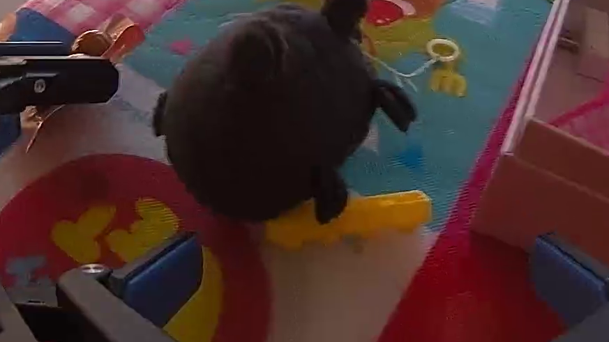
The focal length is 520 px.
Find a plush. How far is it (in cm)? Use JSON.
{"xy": [274, 118], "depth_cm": 16.3}
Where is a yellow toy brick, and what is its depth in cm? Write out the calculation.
Pixel: (358, 219)
Endpoints: (263, 232), (432, 207)
Apparent size = √((432 - 263)² + (232 - 207)²) = 171 px
True size ≈ 6.6 cm
Depth = focal length × true size / apparent size = 520 × 6.6 / 171 = 20.1 cm
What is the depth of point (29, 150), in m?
0.208
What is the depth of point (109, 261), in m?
0.179
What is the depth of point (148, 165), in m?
0.211
